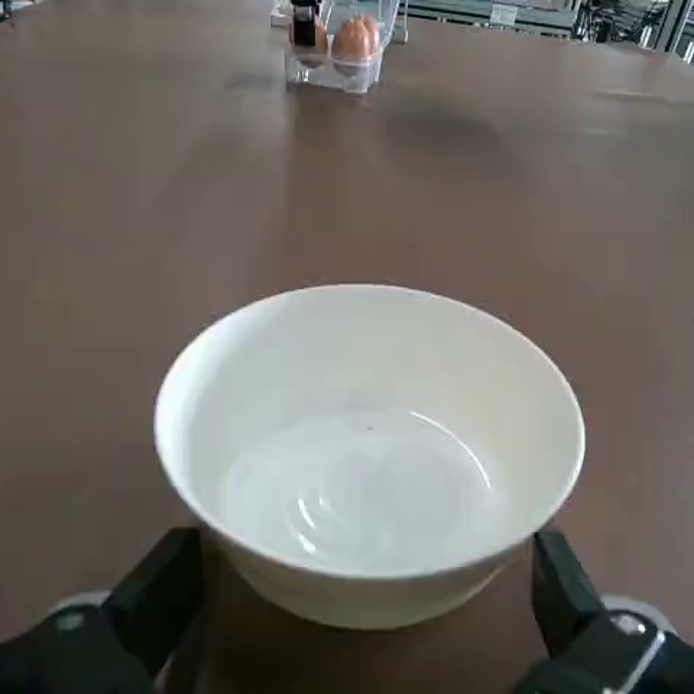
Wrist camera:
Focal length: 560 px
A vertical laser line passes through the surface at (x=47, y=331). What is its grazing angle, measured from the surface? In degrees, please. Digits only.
90

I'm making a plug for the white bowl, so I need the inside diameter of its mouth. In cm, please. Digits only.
10.4

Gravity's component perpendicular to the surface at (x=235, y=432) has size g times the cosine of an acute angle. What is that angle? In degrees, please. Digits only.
67

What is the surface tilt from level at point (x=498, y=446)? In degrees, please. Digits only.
69

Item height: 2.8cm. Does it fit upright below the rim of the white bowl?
yes

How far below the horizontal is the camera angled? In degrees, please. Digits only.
37

